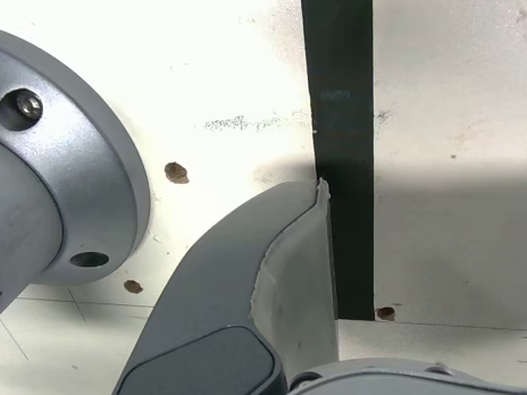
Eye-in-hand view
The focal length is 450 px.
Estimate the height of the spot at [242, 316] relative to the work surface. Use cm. 8.3
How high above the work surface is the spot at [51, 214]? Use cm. 2.3
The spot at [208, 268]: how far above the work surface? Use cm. 7.0
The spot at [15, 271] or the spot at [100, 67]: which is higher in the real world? spot at [15, 271]
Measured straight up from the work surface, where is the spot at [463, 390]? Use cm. 9.8
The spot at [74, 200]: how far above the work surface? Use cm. 1.7
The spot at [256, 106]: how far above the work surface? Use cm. 0.0
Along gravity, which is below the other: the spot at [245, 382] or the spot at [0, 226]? spot at [0, 226]
